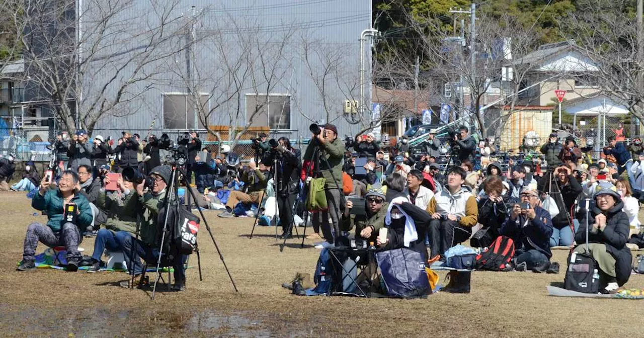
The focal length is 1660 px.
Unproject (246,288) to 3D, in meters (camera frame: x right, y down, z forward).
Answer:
(-0.74, 1.17, 16.28)

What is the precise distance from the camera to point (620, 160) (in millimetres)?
41312

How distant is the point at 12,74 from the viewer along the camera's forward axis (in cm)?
6034

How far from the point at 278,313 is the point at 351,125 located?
158 ft

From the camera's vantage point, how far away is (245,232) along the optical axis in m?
27.1

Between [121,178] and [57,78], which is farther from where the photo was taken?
[57,78]

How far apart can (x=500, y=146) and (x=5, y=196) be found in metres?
22.9

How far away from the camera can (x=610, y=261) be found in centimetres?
1617

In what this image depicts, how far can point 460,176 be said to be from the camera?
2005cm

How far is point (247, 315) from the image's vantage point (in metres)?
13.8

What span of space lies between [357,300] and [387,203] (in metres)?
2.34

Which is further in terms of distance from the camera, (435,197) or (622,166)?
(622,166)

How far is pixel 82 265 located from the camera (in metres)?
18.4

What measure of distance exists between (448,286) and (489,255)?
9.31 feet

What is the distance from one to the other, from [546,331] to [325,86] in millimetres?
47528

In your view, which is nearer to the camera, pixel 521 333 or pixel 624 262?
pixel 521 333

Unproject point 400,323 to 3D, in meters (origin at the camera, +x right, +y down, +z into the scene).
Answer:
(0.62, 1.22, 13.14)

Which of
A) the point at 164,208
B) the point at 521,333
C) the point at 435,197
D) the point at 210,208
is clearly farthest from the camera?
the point at 210,208

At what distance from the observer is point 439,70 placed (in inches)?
2188

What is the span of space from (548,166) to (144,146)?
42.6 feet

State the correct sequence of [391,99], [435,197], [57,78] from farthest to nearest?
[391,99], [57,78], [435,197]

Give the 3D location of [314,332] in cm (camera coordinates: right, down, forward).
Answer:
(-6, 123, 1250)

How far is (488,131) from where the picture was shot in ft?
208
